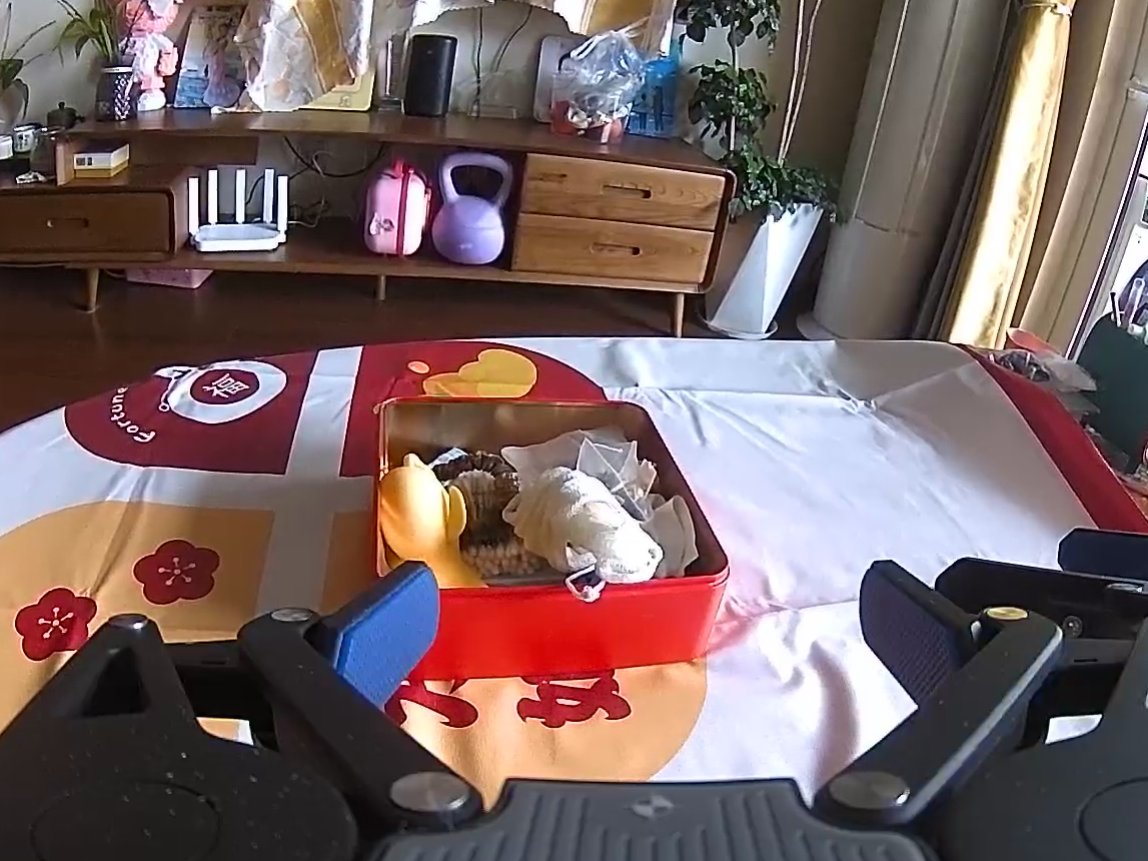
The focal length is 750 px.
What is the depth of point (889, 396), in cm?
72.8
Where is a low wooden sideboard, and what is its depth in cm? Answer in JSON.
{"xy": [633, 214], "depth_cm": 177.0}
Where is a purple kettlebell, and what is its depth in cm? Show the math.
Location: (465, 232)
Opposite edges: (465, 263), (478, 152)
Apparent span = √((478 - 465)² + (263 - 152)²) = 112 px
Physical span ≈ 26.6 cm
Distance = focal length × physical span / apparent span = 750 × 26.6 / 112 = 178.1 cm
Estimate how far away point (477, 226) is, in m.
1.697
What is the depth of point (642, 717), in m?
0.355
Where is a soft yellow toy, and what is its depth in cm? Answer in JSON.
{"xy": [420, 513], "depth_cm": 37.5}
